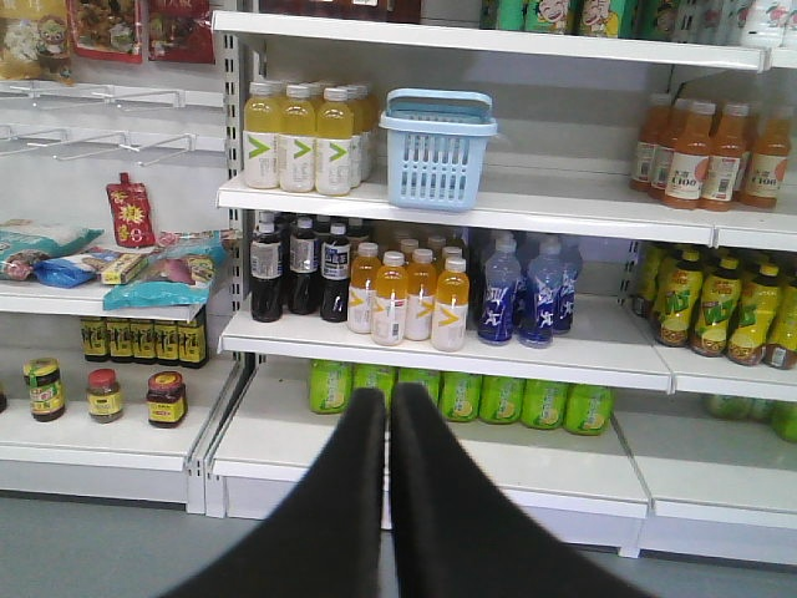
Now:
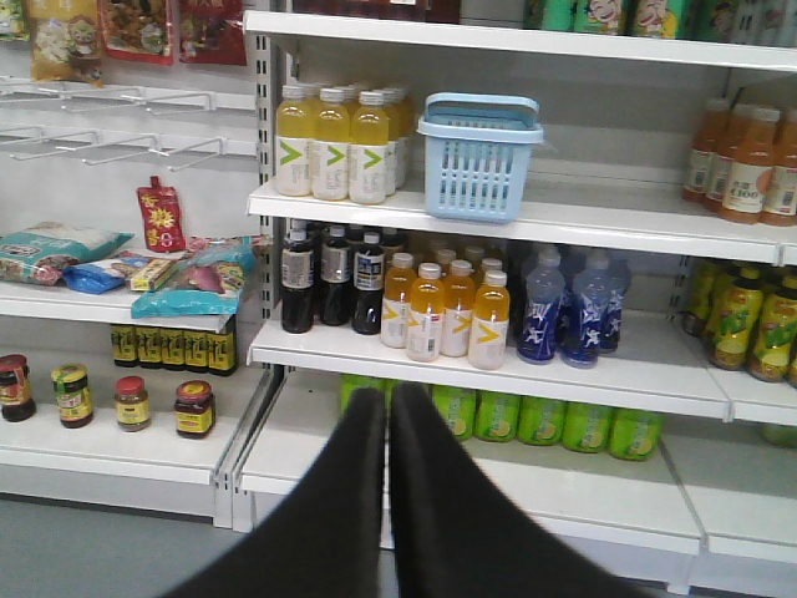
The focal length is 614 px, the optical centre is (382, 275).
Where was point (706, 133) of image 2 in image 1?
[650, 127]
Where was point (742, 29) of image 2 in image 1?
[684, 28]
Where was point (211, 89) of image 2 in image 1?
[179, 86]
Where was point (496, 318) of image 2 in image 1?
[456, 302]
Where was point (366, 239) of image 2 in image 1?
[333, 230]
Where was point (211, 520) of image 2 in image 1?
[184, 506]
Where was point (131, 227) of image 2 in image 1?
[101, 223]
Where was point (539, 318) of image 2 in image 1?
[497, 301]
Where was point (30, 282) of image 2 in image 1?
[2, 277]
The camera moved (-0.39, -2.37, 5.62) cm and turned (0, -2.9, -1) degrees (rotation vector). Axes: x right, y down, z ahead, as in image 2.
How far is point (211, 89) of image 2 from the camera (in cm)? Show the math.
Same point in image 1: (179, 86)
Lens distortion: small
Corrected for the turn = (179, 86) rotated by (0, 2.9, 1) degrees = (216, 86)
Shift in x = 216 - 211 = 5 px, too small to triangulate
Estimated depth ≈ 134.2 cm
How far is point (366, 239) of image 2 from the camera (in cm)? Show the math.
Same point in image 1: (333, 230)
Lens distortion: small
Corrected for the turn = (333, 230) rotated by (0, 2.9, 1) degrees = (365, 230)
Shift in y = 230 - 239 = -9 px, too small to triangulate
Estimated depth ≈ 120.6 cm
